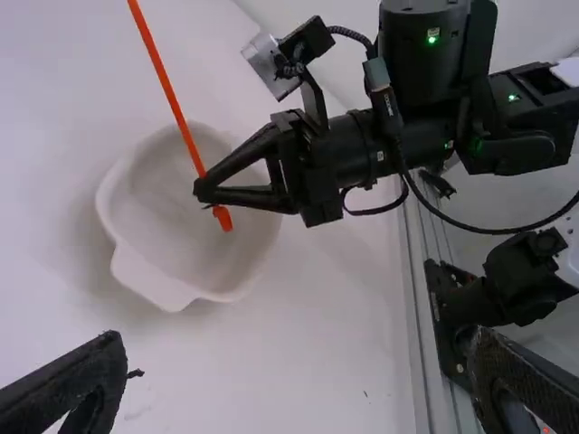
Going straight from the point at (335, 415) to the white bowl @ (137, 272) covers 22.2 cm.
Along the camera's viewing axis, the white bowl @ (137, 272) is 23.2 cm out.
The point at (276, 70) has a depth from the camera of 23.3 cm.
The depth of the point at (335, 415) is 32.3 cm.
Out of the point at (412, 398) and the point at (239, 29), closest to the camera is the point at (412, 398).
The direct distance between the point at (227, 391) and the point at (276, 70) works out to 23.7 cm.
